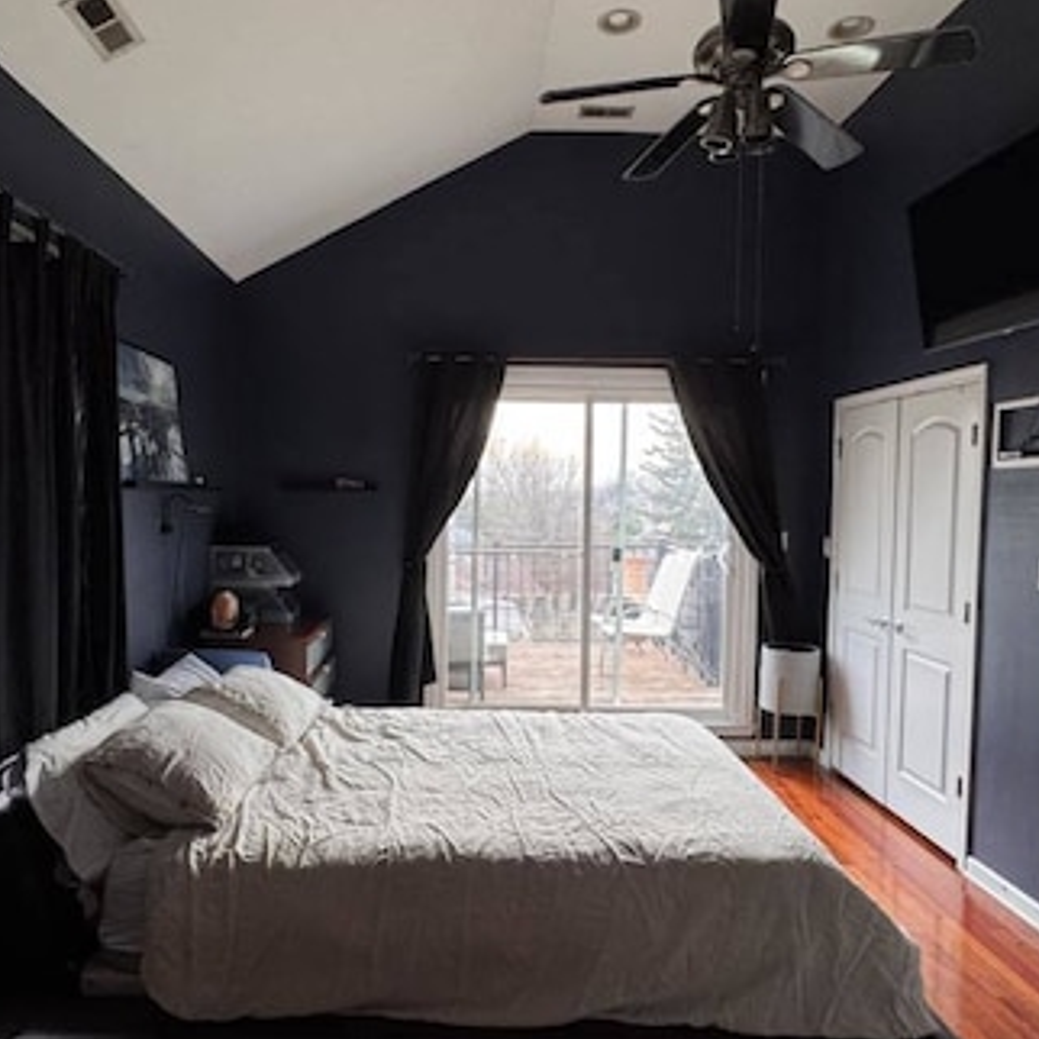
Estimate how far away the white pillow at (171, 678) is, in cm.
277.7
